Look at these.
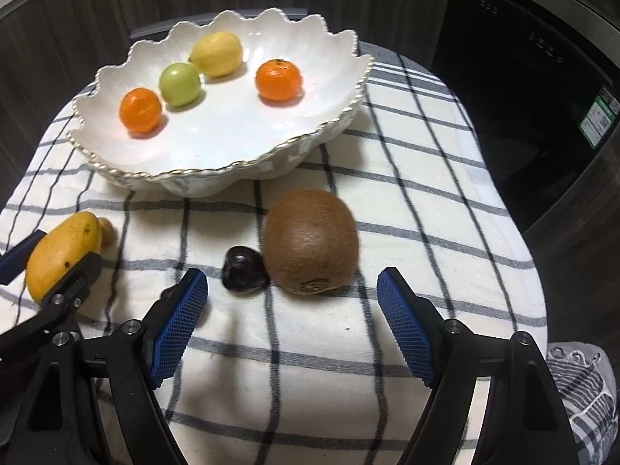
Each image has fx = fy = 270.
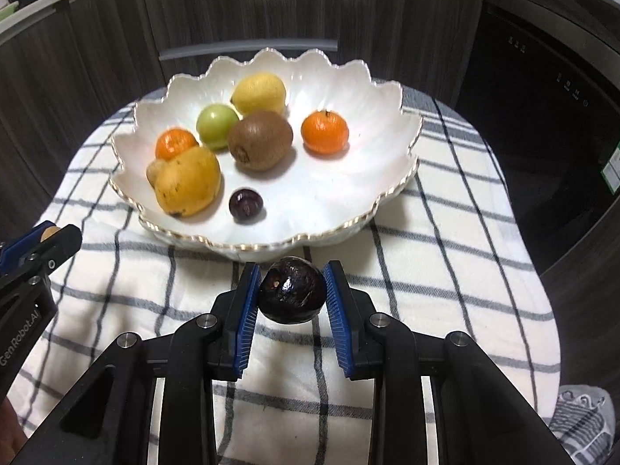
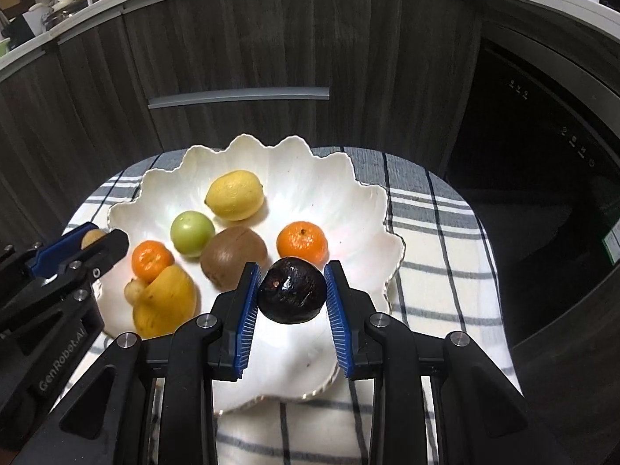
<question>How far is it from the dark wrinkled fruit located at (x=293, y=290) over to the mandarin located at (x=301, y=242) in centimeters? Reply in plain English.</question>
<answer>Between the dark wrinkled fruit located at (x=293, y=290) and the mandarin located at (x=301, y=242), the distance is 13.5 centimeters.</answer>
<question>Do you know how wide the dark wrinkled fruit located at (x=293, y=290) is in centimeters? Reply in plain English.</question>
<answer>The dark wrinkled fruit located at (x=293, y=290) is roughly 2.7 centimeters across.</answer>
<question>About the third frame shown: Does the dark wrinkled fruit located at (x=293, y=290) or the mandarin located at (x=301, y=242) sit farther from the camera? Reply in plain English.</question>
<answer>Seen from the camera, of the dark wrinkled fruit located at (x=293, y=290) and the mandarin located at (x=301, y=242) the further one is the mandarin.</answer>
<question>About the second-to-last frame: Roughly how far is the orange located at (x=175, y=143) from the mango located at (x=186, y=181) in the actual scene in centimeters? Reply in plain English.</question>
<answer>The Euclidean distance from the orange located at (x=175, y=143) to the mango located at (x=186, y=181) measures 6.4 centimeters.</answer>
